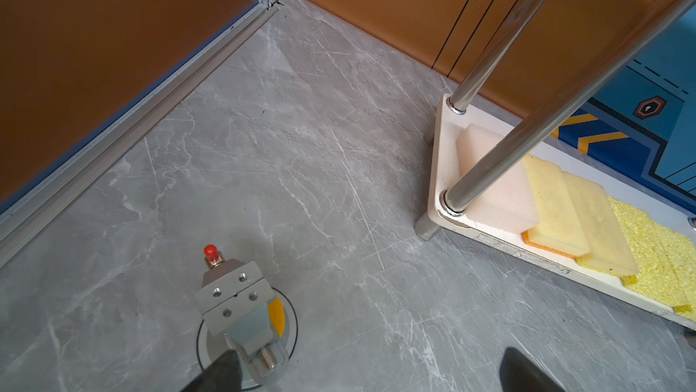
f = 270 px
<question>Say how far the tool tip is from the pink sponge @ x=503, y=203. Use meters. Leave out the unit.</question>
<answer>0.219</answer>
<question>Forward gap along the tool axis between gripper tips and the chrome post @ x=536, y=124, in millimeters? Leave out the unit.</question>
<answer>126</answer>
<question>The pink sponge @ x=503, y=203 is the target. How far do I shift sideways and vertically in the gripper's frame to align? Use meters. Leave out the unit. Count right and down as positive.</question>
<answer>0.132, 0.022</answer>
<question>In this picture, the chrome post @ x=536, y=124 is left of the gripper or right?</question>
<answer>right</answer>
